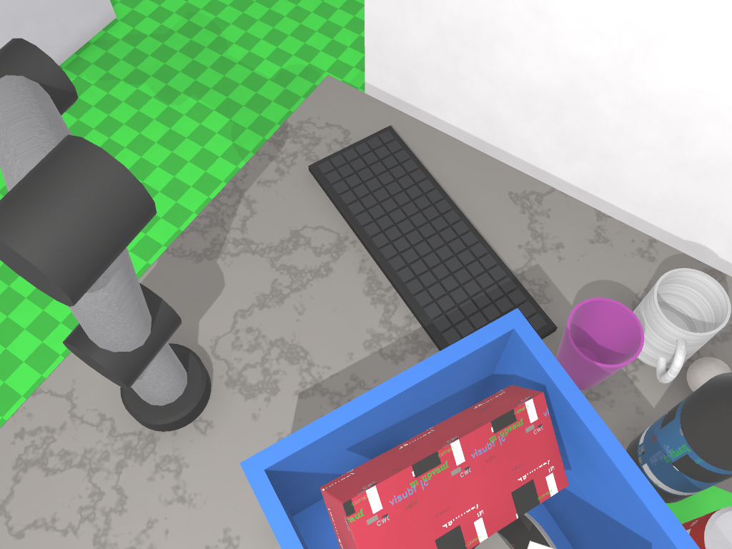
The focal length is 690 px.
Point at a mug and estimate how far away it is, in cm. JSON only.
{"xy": [685, 309], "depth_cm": 80.1}
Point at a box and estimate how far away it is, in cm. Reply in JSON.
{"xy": [452, 479], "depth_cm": 51.0}
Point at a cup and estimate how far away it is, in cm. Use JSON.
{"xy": [599, 341], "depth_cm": 77.7}
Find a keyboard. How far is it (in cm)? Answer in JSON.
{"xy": [422, 240], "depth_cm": 85.7}
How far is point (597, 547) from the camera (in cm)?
63.6
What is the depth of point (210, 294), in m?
0.839
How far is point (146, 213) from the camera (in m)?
0.426
